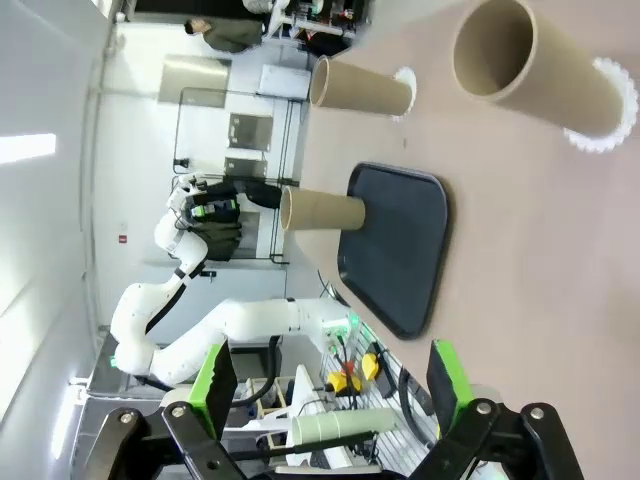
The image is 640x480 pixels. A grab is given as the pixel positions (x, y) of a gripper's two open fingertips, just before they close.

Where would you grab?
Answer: [[430, 260], [450, 270]]

